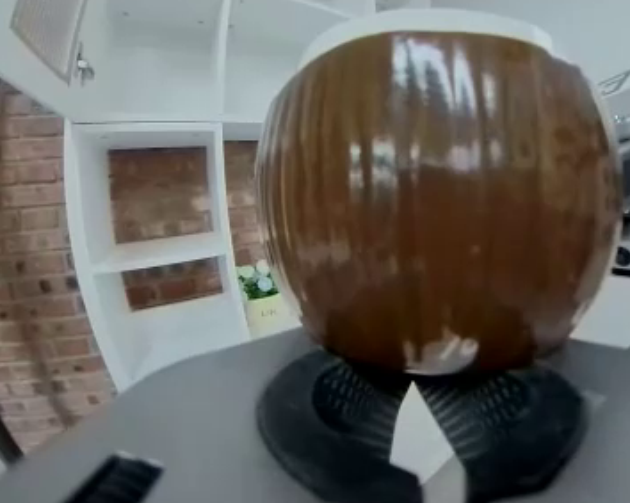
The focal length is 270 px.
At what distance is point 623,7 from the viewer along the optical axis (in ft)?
0.772

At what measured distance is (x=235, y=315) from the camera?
24.84 inches

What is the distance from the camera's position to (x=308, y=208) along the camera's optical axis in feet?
0.214

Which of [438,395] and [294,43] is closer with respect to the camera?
[438,395]

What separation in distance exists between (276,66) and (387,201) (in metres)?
0.915

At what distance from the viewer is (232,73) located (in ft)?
2.346

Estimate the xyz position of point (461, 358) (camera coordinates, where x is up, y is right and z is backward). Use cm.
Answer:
(-3.0, 3.6, -6.4)

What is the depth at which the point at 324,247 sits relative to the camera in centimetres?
6.6

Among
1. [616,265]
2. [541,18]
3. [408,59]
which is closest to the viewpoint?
[408,59]

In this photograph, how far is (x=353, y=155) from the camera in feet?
0.176

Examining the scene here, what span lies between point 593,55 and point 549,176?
3.699ft

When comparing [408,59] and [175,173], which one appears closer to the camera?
[408,59]

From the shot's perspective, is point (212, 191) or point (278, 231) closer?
point (278, 231)

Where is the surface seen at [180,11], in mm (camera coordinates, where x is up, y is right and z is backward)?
(565, -403, -529)

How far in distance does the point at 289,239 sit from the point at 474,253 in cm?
4.7

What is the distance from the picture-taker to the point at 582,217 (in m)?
0.040

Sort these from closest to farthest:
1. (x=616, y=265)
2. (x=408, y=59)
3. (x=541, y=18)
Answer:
(x=408, y=59)
(x=616, y=265)
(x=541, y=18)

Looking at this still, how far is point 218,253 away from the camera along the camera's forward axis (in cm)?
58.3

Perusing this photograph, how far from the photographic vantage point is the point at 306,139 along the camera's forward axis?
61 millimetres

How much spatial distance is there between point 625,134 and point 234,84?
2.937 feet

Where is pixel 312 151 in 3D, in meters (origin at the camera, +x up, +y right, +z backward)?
(0.023, -0.001, -0.061)

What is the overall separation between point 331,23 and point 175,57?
1.505 ft

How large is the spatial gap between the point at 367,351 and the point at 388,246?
35 millimetres
